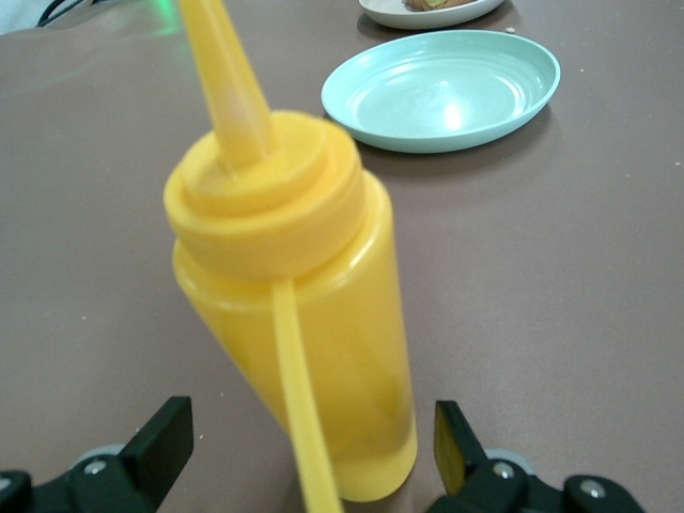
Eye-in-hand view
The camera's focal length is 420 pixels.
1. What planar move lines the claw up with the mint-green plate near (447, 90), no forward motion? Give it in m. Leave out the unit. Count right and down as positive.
0.107, -0.187
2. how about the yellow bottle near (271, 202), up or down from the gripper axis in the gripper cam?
up
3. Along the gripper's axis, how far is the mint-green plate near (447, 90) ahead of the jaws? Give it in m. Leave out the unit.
0.235
